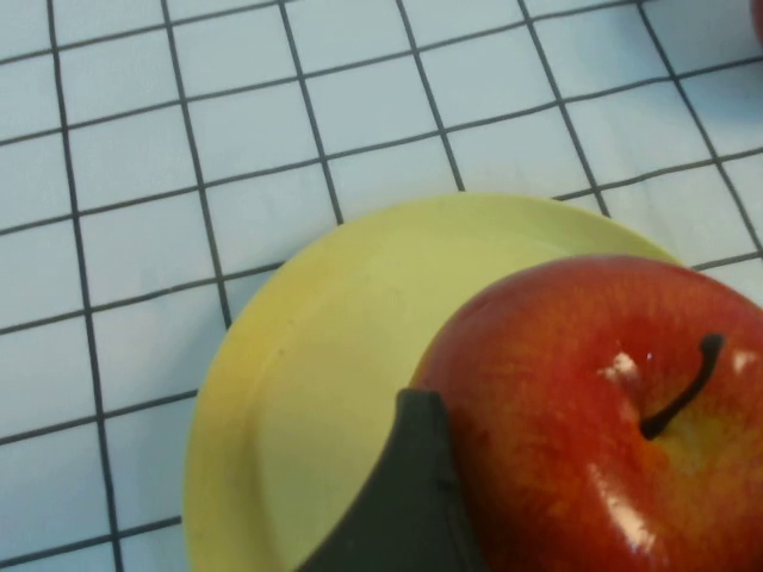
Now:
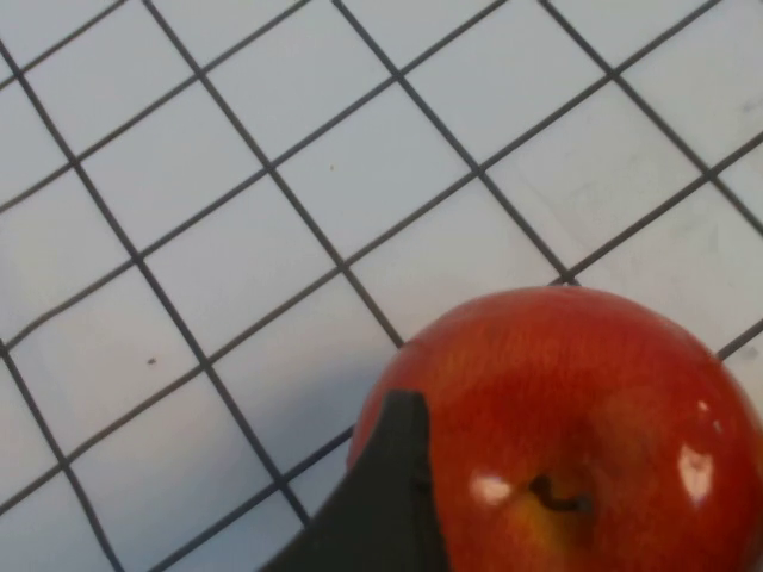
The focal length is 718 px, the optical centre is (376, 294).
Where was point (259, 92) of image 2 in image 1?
out of view
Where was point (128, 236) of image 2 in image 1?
out of view
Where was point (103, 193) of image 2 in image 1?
out of view
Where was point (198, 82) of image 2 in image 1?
out of view
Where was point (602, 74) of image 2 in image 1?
out of view
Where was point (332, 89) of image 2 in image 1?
out of view
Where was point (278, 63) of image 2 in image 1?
out of view
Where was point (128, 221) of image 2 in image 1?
out of view
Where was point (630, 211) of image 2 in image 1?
out of view
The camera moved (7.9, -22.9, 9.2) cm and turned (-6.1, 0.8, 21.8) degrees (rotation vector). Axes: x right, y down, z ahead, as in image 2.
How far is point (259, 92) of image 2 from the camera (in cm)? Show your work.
Same point in image 1: out of view, so can't triangulate
Depth by eye: about 21.6 cm
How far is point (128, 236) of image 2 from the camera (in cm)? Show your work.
Same point in image 1: out of view, so can't triangulate
Depth by eye: about 21.3 cm
